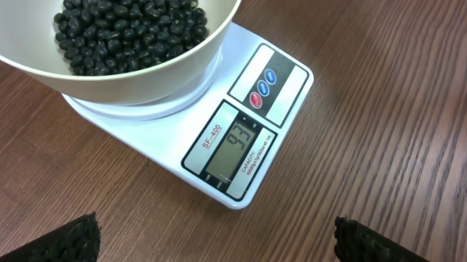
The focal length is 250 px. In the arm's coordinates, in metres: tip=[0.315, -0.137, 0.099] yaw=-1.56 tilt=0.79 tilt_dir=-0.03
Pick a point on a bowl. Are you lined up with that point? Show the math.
Bowl: at (15, 30)
Going straight down, the gripper lands at: (214, 230)
Offset right in the image ≈ -0.140 m
Offset up in the image ≈ 0.127 m
Image right, in the arm's axes = (cos(yaw), sin(yaw)) = (cos(-1.56), sin(-1.56)) = (0.011, -1.000)
Image up, in the arm's axes = (-sin(yaw), cos(yaw)) = (1.000, 0.011)
Move = offset right × image right + offset up × image up = -0.140 × (0.011, -1.000) + 0.127 × (1.000, 0.011) = (0.125, 0.141) m
Target = tip + move = (0.315, -0.137) + (0.125, 0.141) = (0.440, 0.004) m
Length of the move = √(0.125² + 0.141²) = 0.188 m
Lined up (within 0.02 m)? 0.188 ≥ 0.02, so no
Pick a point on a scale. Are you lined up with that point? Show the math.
Scale: at (211, 131)
Going straight down, the gripper lands at: (214, 230)
Offset right in the image ≈ -0.005 m
Offset up in the image ≈ 0.077 m
Image right, in the arm's axes = (cos(yaw), sin(yaw)) = (cos(-1.56), sin(-1.56)) = (0.011, -1.000)
Image up, in the arm's axes = (-sin(yaw), cos(yaw)) = (1.000, 0.011)
Move = offset right × image right + offset up × image up = -0.005 × (0.011, -1.000) + 0.077 × (1.000, 0.011) = (0.077, 0.006) m
Target = tip + move = (0.315, -0.137) + (0.077, 0.006) = (0.392, -0.131) m
Length of the move = √(0.077² + 0.006²) = 0.077 m
Lined up (within 0.02 m)? 0.077 ≥ 0.02, so no
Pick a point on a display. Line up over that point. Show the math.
Display: at (226, 159)
Going straight down, the gripper lands at: (214, 230)
Offset right in the image ≈ 0.009 m
Offset up in the image ≈ 0.054 m
Image right, in the arm's axes = (cos(yaw), sin(yaw)) = (cos(-1.56), sin(-1.56)) = (0.011, -1.000)
Image up, in the arm's axes = (-sin(yaw), cos(yaw)) = (1.000, 0.011)
Move = offset right × image right + offset up × image up = 0.009 × (0.011, -1.000) + 0.054 × (1.000, 0.011) = (0.054, -0.008) m
Target = tip + move = (0.315, -0.137) + (0.054, -0.008) = (0.369, -0.145) m
Length of the move = √(0.054² + (-0.008)²) = 0.055 m
Lined up already (within 0.02 m)? 0.055 ≥ 0.02, so no
